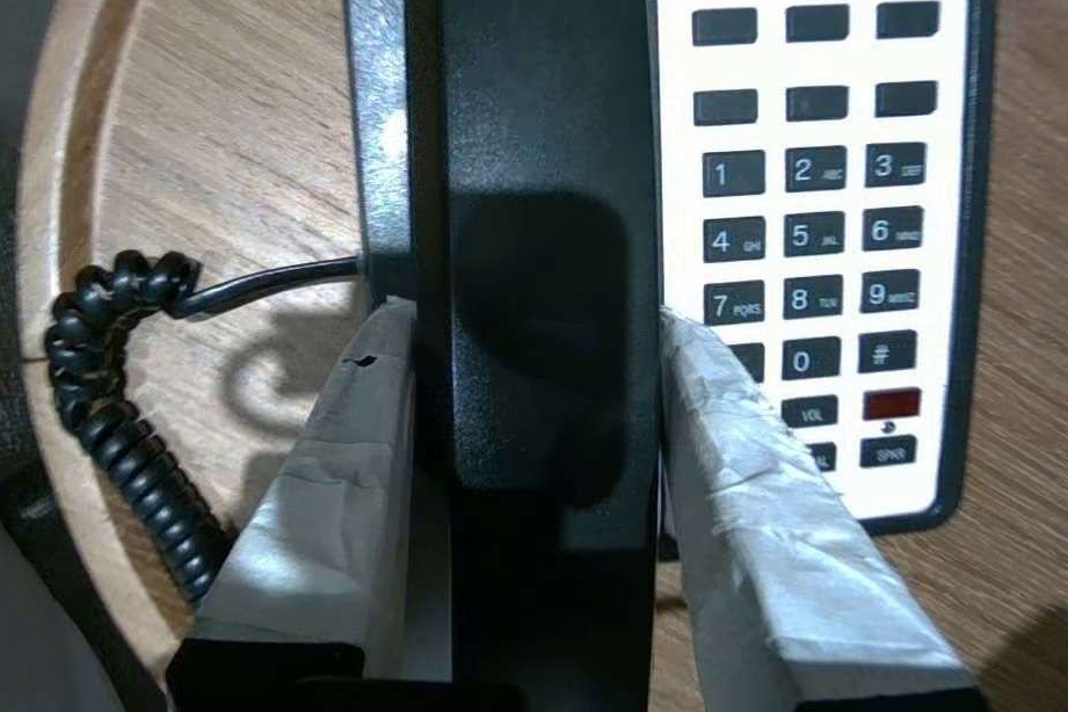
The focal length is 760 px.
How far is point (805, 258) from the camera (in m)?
0.186
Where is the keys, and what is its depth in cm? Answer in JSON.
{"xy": [812, 230], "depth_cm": 18.5}
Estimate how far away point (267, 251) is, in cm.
21.9
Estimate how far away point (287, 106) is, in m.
0.215
